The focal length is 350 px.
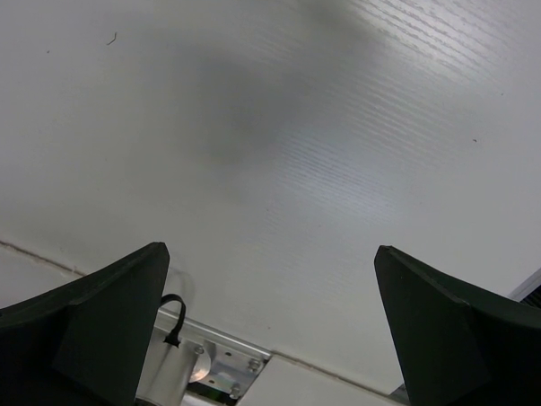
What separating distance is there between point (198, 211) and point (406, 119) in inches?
6.90

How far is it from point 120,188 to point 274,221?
13.2 cm

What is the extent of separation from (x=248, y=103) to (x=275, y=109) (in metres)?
0.019

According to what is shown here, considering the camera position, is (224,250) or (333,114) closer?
(333,114)

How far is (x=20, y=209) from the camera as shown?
0.325 metres

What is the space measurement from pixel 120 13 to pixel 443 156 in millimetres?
234

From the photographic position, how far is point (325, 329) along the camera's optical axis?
1.141 feet

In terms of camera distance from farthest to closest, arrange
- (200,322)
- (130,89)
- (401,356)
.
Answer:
1. (200,322)
2. (130,89)
3. (401,356)

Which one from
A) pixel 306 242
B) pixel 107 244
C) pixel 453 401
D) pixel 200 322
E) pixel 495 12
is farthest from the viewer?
pixel 200 322

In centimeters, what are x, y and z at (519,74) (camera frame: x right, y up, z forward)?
(15.0, 7.8, 21.0)

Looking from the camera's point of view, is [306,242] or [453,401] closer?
[453,401]

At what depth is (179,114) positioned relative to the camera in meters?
0.254

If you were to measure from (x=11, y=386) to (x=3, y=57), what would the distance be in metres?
0.275

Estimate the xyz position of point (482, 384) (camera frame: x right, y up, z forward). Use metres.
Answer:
(0.045, -0.038, 0.073)

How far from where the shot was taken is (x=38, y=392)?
6.9cm

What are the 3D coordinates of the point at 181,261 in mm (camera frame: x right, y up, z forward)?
(-83, -55, 329)

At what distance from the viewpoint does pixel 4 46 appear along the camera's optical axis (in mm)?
248

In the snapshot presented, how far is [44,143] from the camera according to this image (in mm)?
284

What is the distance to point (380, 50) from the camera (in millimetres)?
214

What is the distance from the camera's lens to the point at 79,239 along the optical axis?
334 mm

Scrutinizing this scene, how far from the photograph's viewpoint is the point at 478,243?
0.900ft

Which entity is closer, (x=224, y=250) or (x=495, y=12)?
(x=495, y=12)

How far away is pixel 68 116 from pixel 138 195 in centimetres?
7.9
